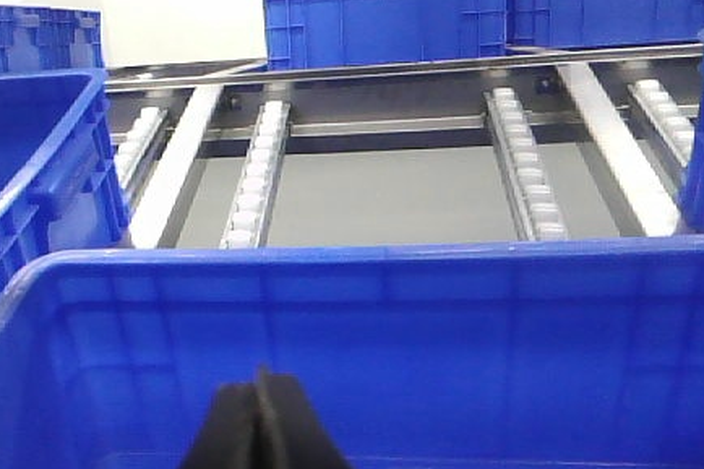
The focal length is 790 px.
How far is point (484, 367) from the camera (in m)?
0.465
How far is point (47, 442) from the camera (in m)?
0.472
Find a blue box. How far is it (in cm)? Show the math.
Location: (429, 13)
Edge pixels: (266, 26), (506, 8)
Size in pixels = sqrt((506 - 266)^2 + (26 - 8)^2) = 241 px
Physical size: about 40.1 cm
Distance from the camera = focal length * physical size / size in pixels = 790 * 40.1 / 241 = 131.4 cm
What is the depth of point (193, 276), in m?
0.458
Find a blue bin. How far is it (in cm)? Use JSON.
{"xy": [547, 406], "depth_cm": 47.4}
